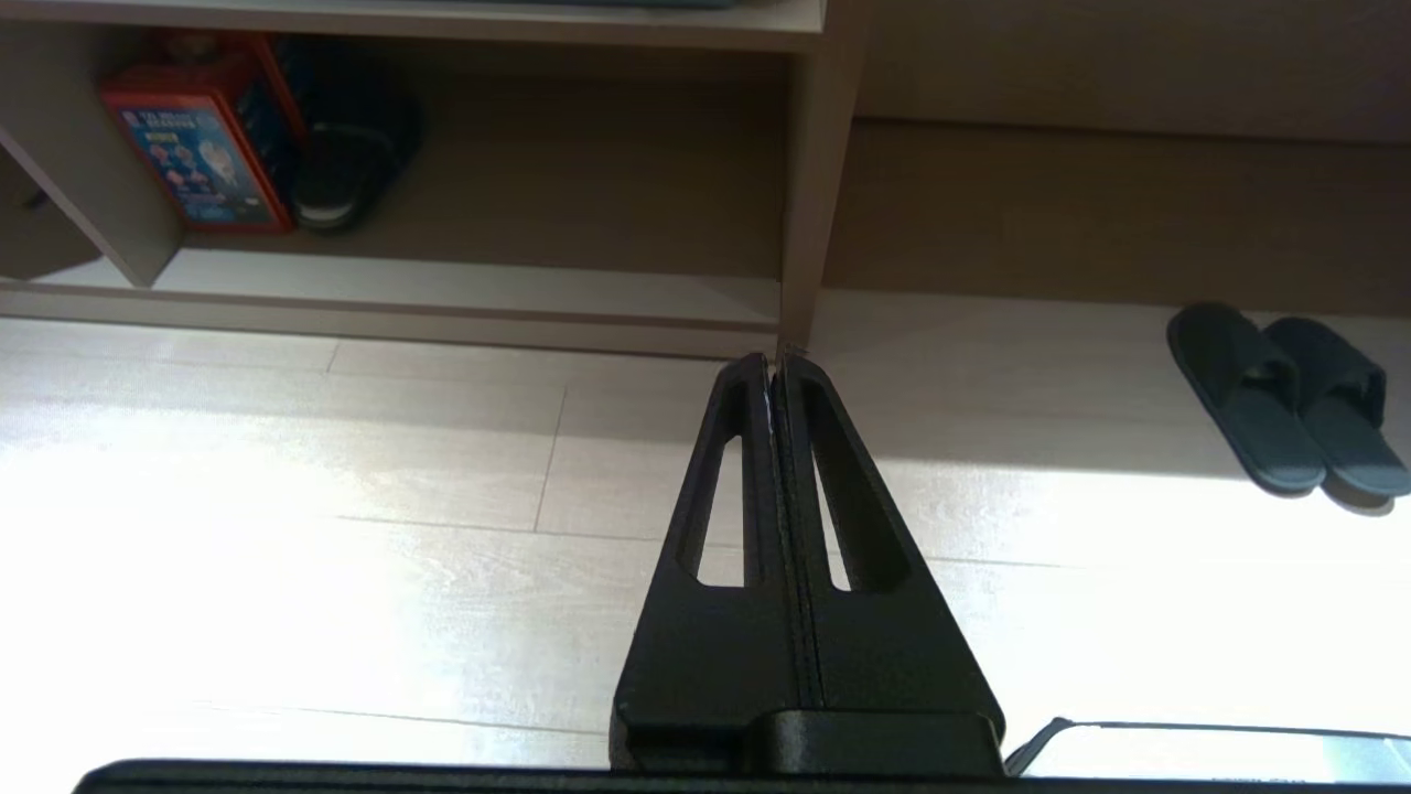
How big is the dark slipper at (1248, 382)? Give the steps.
Actual size ≈ 26.8 cm
Edges: (1197, 304), (1315, 486)
Apparent size = √((1315 - 1197)² + (486 - 304)²) = 217 px
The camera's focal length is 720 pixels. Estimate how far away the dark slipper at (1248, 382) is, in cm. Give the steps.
Depth = focal length · actual size / apparent size = 720 · 26.8 / 217 = 88.9 cm
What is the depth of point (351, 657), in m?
0.715
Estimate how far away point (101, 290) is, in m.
0.890
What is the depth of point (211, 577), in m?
0.761
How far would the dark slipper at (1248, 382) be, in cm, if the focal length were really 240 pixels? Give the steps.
Depth = focal length · actual size / apparent size = 240 · 26.8 / 217 = 29.6 cm
